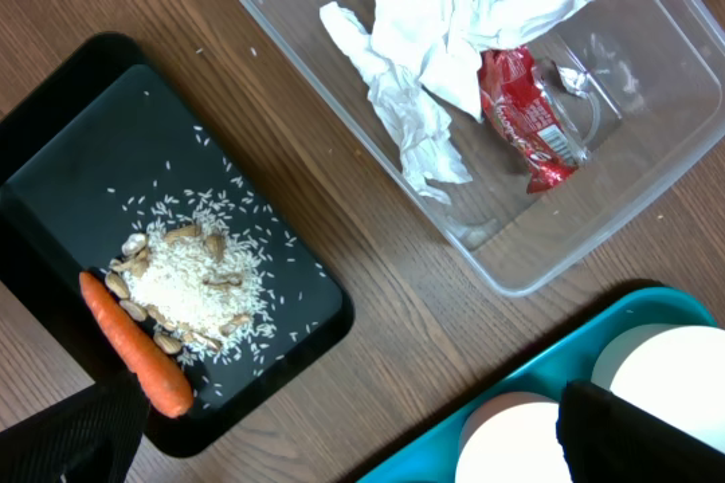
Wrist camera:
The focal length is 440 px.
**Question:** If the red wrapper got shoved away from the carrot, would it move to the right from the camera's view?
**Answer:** yes

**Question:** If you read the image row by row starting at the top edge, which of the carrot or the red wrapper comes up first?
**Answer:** the red wrapper

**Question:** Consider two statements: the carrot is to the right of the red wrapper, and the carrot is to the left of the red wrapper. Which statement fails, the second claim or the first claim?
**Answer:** the first claim

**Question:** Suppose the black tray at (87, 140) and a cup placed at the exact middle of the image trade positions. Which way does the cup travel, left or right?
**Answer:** left

